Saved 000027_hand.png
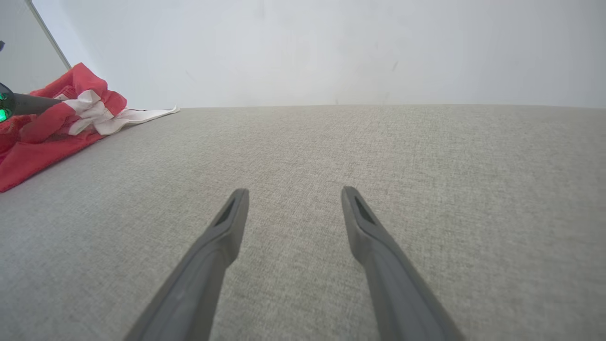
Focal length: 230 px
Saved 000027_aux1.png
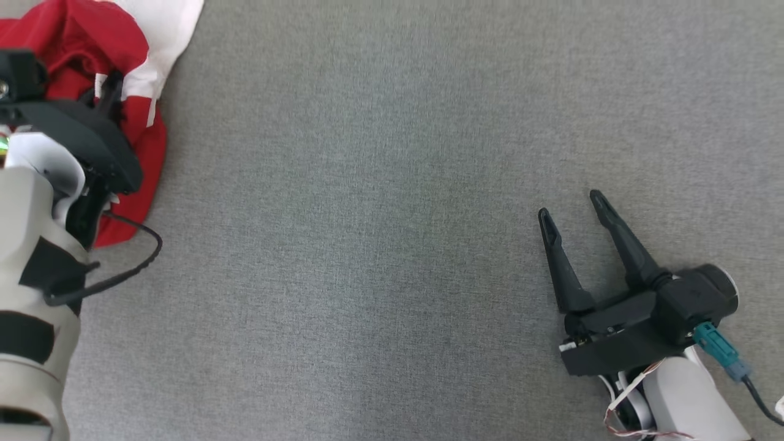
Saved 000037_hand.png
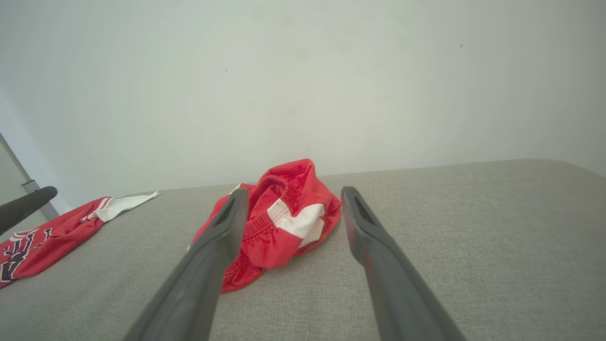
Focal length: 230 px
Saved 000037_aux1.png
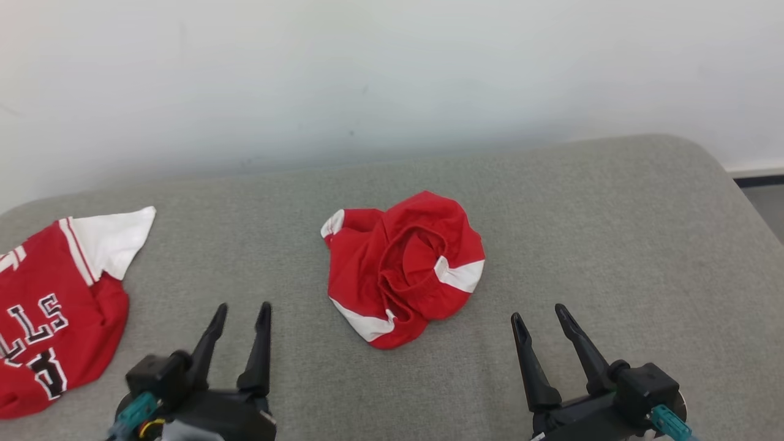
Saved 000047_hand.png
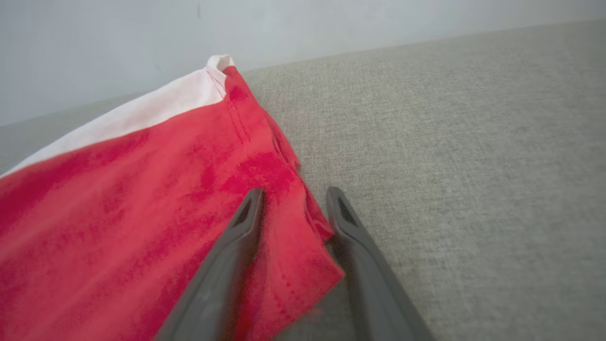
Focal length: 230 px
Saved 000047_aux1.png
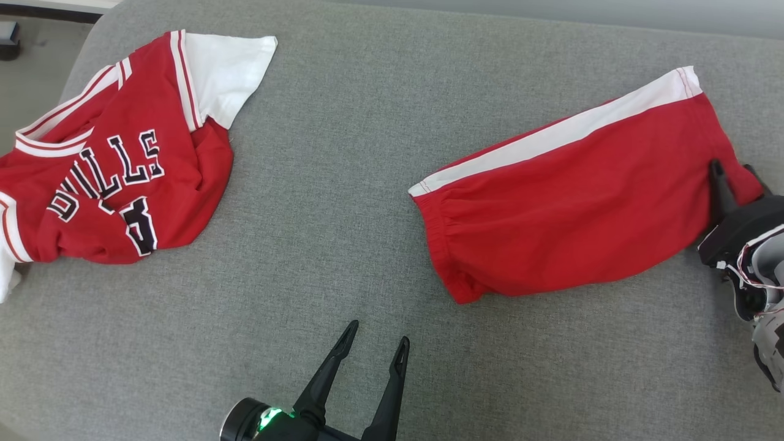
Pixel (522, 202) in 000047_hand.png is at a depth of 8.5 cm.
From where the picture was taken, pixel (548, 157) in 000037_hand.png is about 54.2 cm away.
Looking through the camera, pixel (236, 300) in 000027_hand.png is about 9.3 cm away.
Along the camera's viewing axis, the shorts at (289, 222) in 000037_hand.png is 24.0 cm out.
